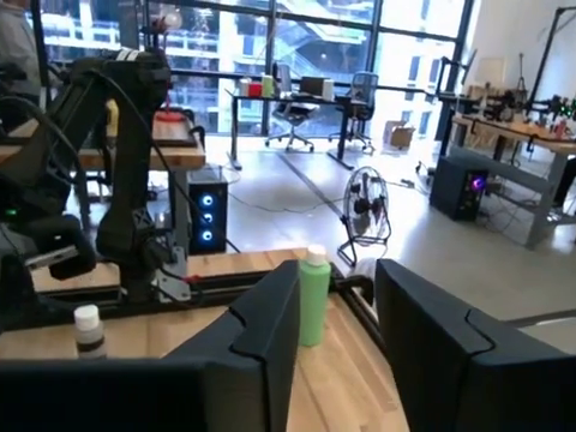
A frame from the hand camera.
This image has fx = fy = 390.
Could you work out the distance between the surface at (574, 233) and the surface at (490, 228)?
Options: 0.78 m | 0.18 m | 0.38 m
0.78 m
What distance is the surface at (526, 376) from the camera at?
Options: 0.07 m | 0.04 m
0.04 m
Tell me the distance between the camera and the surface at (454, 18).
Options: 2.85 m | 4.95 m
4.95 m
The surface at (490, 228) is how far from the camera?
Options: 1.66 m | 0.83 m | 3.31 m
3.31 m
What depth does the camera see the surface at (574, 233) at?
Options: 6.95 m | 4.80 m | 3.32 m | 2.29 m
3.32 m
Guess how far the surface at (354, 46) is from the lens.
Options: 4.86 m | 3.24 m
4.86 m
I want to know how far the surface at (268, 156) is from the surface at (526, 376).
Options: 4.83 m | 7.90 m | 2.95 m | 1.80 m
4.83 m
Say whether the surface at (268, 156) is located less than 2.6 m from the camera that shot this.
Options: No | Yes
No
